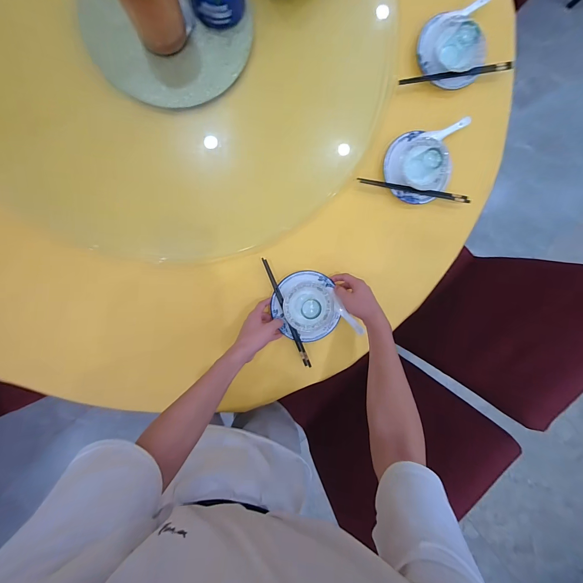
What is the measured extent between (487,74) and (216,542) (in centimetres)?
101.3

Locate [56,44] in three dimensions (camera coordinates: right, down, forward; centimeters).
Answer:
(-66.1, -69.5, 82.1)

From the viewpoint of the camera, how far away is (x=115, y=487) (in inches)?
13.17

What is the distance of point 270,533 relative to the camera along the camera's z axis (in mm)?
345

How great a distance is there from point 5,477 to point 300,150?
6.824 ft

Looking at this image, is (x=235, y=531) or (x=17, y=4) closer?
(x=235, y=531)

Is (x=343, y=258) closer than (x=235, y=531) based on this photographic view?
No

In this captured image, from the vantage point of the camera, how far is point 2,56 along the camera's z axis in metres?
0.758

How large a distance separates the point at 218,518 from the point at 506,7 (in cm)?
116.8

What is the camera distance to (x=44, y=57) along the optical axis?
813 mm

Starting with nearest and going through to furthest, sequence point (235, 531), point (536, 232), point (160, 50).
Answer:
point (235, 531) < point (160, 50) < point (536, 232)

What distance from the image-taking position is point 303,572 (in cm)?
27.7

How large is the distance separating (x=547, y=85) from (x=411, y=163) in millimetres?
1794

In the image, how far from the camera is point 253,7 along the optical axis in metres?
0.634

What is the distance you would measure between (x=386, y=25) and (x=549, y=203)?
174.6 cm

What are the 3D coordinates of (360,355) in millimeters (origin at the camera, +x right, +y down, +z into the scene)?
(168, 156, 714)

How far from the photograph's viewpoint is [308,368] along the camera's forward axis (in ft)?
2.331

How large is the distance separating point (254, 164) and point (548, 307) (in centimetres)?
75.1

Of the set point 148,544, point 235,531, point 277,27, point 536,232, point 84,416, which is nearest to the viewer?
point 148,544

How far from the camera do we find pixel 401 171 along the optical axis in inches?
26.45

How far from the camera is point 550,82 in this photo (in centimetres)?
167.4

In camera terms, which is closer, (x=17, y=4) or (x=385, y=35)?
(x=385, y=35)

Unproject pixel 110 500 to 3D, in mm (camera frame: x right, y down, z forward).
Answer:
(-196, 227, 316)
